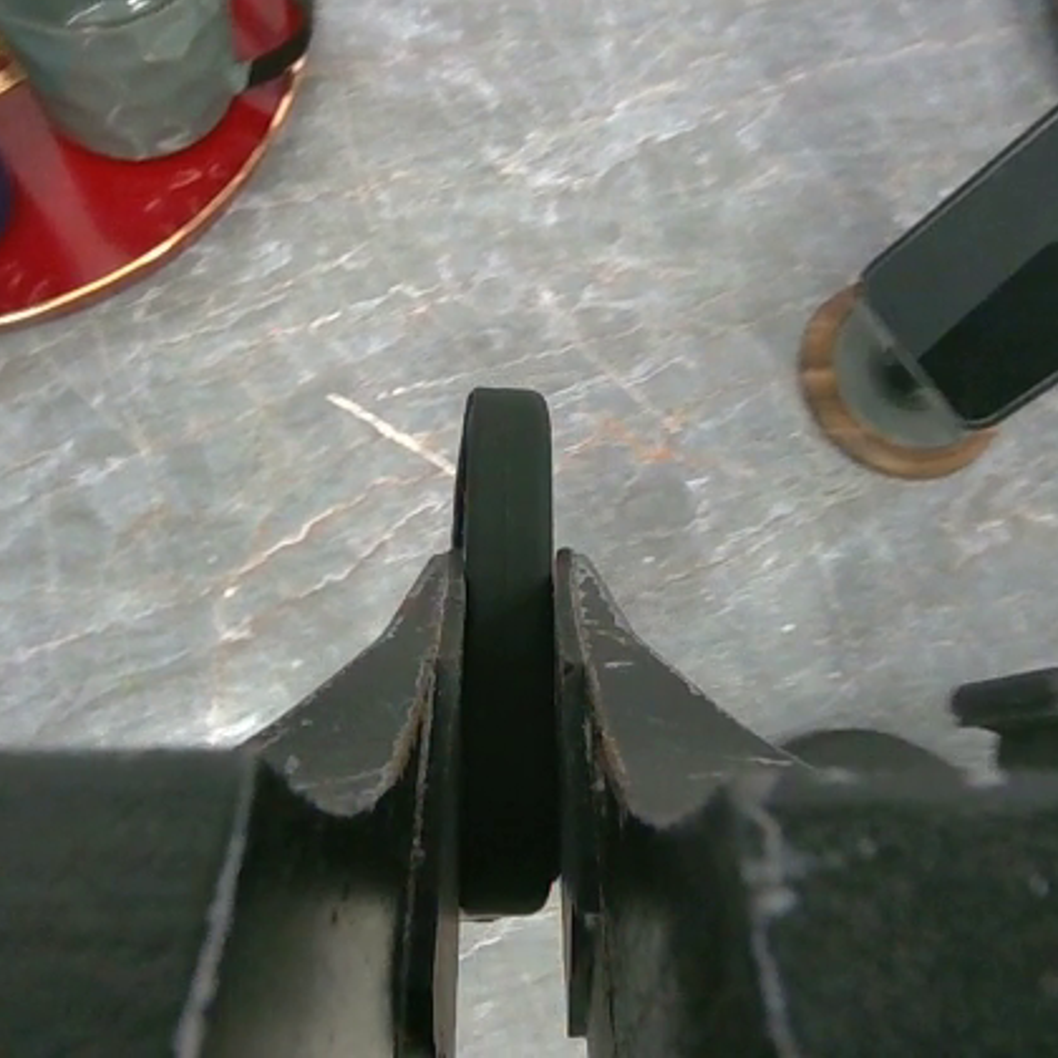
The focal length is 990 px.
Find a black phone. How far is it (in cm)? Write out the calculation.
Location: (507, 479)
Edges: (502, 388), (510, 912)
Apparent size = √((510 - 502)² + (912 - 388)²) = 524 px
Real size ≈ 6.7 cm
Distance from the camera = focal length · real size / apparent size = 990 · 6.7 / 524 = 12.7 cm
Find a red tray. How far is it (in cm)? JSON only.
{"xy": [187, 177], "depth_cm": 41.2}
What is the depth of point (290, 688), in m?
0.36
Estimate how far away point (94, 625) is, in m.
0.36
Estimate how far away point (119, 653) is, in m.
0.36
